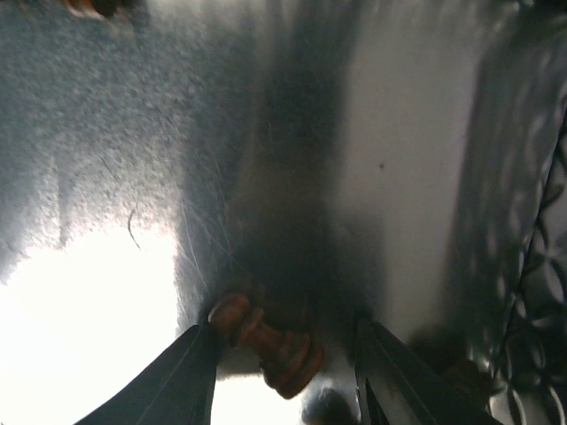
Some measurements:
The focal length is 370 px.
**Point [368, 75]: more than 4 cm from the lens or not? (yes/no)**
Yes

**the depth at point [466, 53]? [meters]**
0.083

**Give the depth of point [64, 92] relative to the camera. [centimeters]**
8.2

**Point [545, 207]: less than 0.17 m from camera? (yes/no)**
Yes

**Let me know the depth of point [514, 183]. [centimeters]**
8.9

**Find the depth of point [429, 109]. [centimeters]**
8.6

